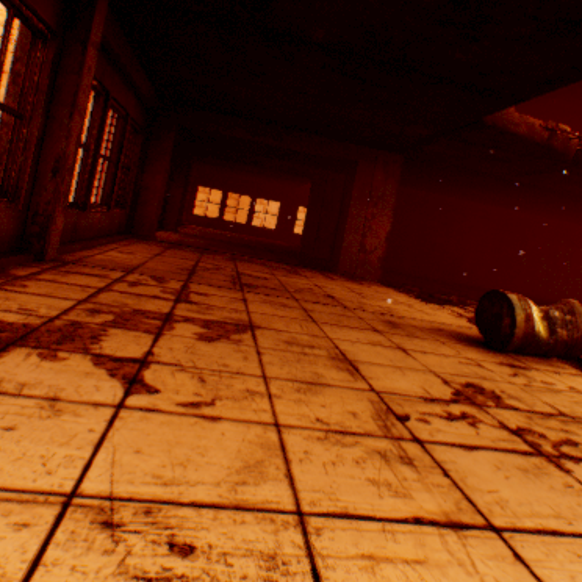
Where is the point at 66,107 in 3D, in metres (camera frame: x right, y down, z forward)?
(-2.05, -1.71, 4.52)

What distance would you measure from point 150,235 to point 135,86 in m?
3.06

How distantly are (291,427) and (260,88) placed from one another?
617 cm

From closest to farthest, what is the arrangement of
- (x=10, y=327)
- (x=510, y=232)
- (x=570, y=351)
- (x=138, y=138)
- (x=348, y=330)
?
1. (x=10, y=327)
2. (x=348, y=330)
3. (x=570, y=351)
4. (x=138, y=138)
5. (x=510, y=232)

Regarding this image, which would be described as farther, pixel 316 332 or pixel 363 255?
pixel 363 255

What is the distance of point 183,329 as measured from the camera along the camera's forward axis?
10.2ft

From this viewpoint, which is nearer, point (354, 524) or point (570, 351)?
point (354, 524)

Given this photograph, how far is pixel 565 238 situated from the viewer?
53.2ft

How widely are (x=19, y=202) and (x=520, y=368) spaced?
4351mm

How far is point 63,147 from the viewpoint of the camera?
15.0 feet

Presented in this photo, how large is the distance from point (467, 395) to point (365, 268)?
24.9 ft

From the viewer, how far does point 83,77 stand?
4.53 m

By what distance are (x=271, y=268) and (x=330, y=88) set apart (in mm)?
3238

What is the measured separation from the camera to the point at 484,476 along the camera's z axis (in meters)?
1.80

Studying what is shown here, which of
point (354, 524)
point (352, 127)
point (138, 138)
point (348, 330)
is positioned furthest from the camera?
point (138, 138)

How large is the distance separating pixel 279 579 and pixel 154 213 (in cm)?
907

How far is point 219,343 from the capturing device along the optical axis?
2943 millimetres

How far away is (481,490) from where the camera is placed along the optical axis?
1.69m

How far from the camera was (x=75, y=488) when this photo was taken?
1.33 meters

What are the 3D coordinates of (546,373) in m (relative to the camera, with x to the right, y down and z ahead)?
(1.95, 0.60, 3.81)

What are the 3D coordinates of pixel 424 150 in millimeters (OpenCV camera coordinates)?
(2560, -2700, 9123)

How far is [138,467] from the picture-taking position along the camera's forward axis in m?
1.48

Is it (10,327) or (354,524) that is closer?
(354,524)
